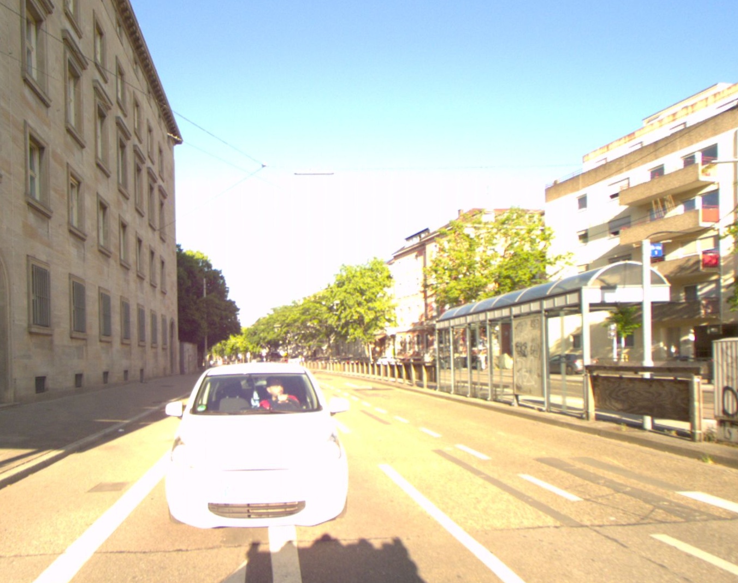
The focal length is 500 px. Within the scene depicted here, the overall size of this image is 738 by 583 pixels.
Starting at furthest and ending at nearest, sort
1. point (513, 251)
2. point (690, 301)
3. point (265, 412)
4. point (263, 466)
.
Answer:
point (513, 251)
point (690, 301)
point (265, 412)
point (263, 466)

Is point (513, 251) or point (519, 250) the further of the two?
point (513, 251)

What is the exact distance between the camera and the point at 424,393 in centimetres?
1844

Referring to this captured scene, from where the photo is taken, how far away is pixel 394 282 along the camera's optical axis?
230ft

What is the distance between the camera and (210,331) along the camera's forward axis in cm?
5323

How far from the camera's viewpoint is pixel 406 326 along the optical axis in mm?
70007

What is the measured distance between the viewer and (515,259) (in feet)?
150

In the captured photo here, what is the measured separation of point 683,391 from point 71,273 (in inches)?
726

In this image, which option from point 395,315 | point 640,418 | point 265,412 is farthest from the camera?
point 395,315

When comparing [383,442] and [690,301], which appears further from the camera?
[690,301]

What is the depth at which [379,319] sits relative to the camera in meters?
67.1

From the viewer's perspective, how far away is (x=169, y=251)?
3657cm

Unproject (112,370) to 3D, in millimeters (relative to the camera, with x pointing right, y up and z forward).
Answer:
(-12135, -3621, 21289)

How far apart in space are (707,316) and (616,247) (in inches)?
354

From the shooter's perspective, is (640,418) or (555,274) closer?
(640,418)

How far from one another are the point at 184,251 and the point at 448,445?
5203 cm

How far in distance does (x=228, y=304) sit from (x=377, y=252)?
22.5 meters

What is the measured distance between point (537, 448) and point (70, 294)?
1639 cm

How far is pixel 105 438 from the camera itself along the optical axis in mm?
9258

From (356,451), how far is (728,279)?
34.2 meters

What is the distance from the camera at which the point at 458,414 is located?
13.3m

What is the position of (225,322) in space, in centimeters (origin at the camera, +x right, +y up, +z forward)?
(-1735, -365, 5736)

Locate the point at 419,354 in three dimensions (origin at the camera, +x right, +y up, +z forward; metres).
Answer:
(5.90, -8.33, 66.57)
